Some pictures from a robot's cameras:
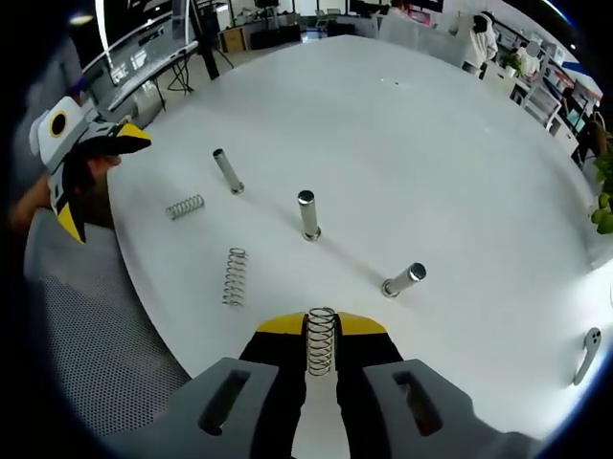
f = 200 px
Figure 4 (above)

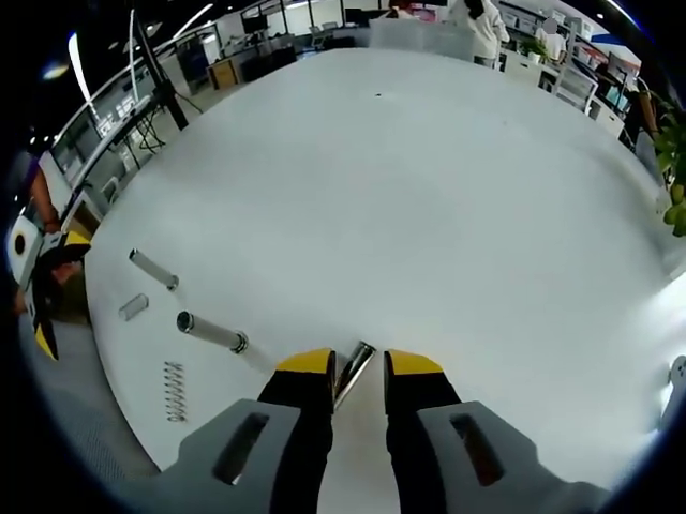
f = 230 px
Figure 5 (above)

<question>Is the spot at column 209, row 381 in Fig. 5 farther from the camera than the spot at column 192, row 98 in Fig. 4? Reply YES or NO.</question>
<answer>NO</answer>
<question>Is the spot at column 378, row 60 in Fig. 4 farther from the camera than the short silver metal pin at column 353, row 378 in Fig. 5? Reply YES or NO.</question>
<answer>YES</answer>
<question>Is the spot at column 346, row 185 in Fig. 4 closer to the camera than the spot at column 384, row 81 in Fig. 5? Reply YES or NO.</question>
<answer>YES</answer>
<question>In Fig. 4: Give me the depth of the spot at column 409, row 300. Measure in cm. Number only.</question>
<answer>15.0</answer>
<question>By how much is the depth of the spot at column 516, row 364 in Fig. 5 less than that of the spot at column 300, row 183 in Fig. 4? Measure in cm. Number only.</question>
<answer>10.6</answer>
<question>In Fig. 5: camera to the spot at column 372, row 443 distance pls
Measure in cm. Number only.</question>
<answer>9.8</answer>
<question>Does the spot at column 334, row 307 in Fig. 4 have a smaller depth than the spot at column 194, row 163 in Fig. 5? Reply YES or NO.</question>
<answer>YES</answer>
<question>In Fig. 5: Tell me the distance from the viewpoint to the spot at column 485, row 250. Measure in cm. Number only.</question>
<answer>15.7</answer>
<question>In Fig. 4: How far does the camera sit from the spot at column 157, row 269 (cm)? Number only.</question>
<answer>17.4</answer>
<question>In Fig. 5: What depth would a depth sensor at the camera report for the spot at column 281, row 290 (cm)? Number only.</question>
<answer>15.7</answer>
